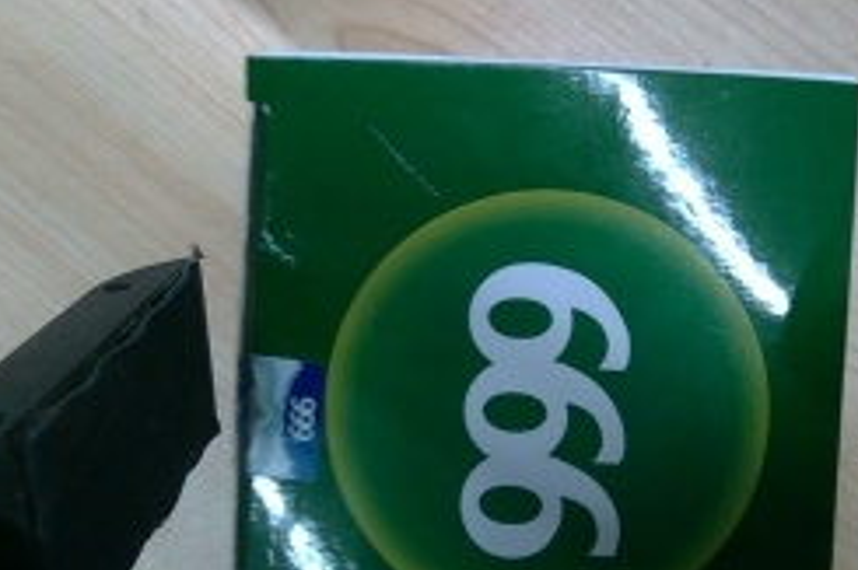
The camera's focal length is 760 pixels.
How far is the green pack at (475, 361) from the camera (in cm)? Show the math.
Real span: about 7.3 cm
Edge pixels: (247, 357), (842, 370)
Span in the image = sqrt((842 - 247)^2 + (370 - 357)^2) = 595 px
Distance = focal length * real span / span in the image = 760 * 7.3 / 595 = 9.3 cm
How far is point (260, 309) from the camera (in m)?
0.094
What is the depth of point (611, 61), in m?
0.167
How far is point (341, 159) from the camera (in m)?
0.093
